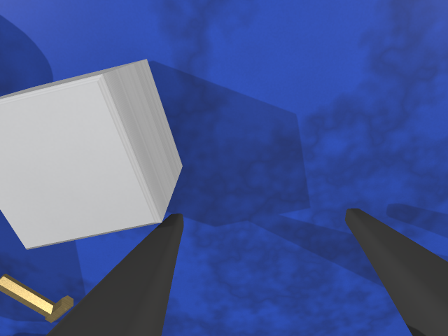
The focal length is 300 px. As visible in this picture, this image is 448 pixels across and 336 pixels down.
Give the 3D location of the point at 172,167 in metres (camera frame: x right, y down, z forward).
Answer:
(-0.020, 0.000, 0.121)

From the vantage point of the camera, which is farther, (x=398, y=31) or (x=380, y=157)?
(x=380, y=157)

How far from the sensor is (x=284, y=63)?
0.118m

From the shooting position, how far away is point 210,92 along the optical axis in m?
0.124

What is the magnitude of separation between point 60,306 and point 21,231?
0.093m

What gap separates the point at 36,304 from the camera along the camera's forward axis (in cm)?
16.7

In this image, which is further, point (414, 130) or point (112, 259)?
point (112, 259)

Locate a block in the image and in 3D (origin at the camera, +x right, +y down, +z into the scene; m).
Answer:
(73, 155), at (-0.042, -0.004, 0.086)

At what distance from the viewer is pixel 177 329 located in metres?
0.183

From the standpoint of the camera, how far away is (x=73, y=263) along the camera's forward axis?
16.3cm

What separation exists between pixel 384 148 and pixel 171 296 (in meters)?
0.136

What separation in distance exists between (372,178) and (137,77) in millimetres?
110

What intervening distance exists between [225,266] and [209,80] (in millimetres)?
97

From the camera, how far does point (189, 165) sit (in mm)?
137

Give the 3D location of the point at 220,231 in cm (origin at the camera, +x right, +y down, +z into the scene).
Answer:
(-0.2, 3.2, 15.2)

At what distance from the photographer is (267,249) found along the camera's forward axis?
0.513 ft

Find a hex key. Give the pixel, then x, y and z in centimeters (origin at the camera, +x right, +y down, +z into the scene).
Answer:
[33, 298], at (-10.2, 7.0, 16.8)

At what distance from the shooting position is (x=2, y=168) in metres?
0.088

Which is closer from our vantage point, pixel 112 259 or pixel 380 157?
pixel 380 157
